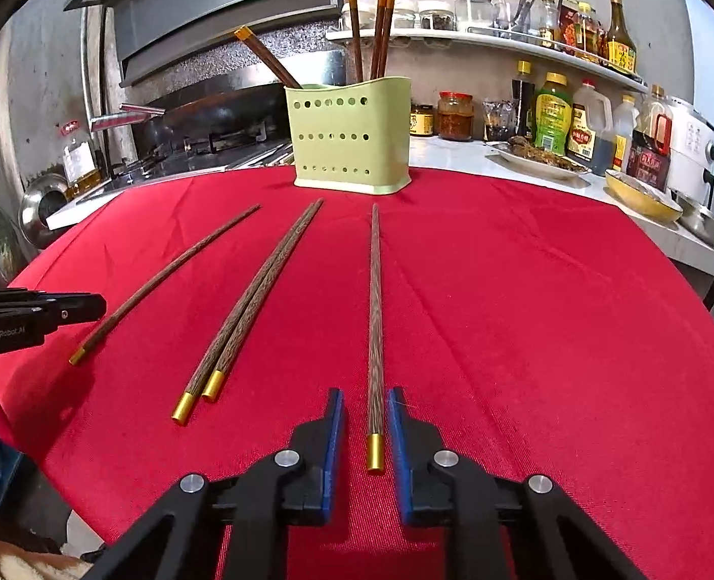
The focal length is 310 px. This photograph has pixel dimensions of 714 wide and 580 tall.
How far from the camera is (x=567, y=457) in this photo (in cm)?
9.8

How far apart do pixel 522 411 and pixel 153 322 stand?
0.23m

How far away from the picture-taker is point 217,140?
0.65m

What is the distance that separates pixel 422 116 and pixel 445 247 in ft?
2.07

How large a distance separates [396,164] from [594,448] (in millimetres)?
330

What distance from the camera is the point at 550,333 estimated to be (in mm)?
158

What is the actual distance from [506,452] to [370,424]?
0.06 meters

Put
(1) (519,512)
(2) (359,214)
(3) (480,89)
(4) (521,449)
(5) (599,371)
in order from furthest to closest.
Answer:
(3) (480,89) → (2) (359,214) → (5) (599,371) → (4) (521,449) → (1) (519,512)

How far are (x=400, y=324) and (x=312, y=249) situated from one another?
10.7cm

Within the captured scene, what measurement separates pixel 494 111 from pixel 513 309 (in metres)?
0.70

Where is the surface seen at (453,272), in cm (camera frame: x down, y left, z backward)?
(-1.3, -6.7, -21.0)

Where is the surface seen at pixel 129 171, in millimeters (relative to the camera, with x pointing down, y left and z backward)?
(-405, 732, -759)

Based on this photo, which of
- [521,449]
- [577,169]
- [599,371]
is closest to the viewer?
[521,449]

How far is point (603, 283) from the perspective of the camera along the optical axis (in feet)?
0.65

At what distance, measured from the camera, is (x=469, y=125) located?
674 mm

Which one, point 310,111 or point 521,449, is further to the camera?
point 310,111

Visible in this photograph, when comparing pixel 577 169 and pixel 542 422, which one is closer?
pixel 542 422

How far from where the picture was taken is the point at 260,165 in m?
0.52

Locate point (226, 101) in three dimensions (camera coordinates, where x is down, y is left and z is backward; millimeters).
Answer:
(-415, 281, -544)

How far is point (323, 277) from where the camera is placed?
0.697 ft

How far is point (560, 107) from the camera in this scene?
0.56 meters

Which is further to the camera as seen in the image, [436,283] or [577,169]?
[577,169]

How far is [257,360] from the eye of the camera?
0.506 feet
